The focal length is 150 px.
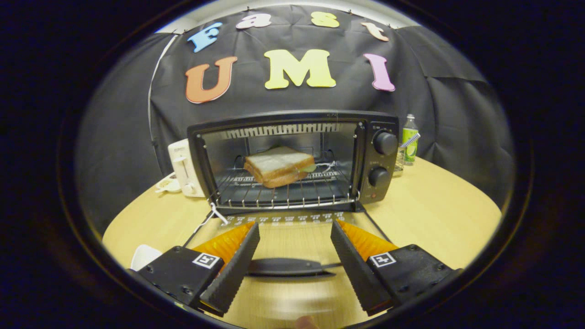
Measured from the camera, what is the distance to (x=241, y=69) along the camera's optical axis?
1.750 ft

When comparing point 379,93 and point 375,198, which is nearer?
point 375,198

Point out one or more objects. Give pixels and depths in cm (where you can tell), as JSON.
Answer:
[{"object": "toaster oven", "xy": [292, 160], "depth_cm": 24.3}, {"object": "door handle", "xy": [285, 267]}, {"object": "wire rack", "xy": [283, 191]}]

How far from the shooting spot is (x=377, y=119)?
17.5 cm

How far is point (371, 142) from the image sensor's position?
0.618 ft

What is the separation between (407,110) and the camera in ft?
2.13

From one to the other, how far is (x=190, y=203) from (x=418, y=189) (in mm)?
579

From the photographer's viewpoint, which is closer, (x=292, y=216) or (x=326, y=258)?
(x=326, y=258)

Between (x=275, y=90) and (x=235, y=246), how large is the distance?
2.267 feet

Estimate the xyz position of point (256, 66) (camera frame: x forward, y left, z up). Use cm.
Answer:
(54.0, 19.7, 56.1)

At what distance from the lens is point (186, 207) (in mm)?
272

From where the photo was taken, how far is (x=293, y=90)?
60.0 centimetres

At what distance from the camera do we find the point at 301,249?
175 millimetres

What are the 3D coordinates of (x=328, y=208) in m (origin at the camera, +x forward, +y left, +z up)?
(0.242, -0.055, -0.083)

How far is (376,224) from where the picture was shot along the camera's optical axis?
19.8cm

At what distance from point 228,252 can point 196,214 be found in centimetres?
24.1

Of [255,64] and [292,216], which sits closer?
[292,216]

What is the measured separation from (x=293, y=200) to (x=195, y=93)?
2.570ft
